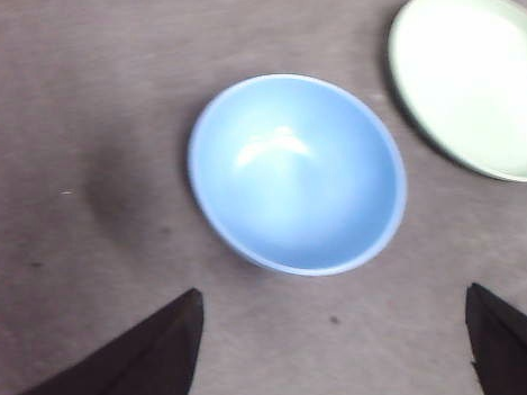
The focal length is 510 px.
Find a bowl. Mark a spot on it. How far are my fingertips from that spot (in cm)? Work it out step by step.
Where the fingertips would meet: at (340, 301), depth ~ 12.3 cm
Bowl: at (297, 174), depth ~ 37.1 cm
Ahead = object depth - fingertip depth = 37.1 - 12.3 = 24.8 cm
Right of the fingertips ~ -3.0 cm
Down from the fingertips ~ -3.2 cm
Total distance = sqrt(ahead**2 + right**2 + down**2) = sqrt(24.8**2 + (-3.0)**2 + (-3.2)**2) = 25.2 cm
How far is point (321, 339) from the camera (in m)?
0.333
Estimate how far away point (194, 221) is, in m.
0.339
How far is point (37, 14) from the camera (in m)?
0.361
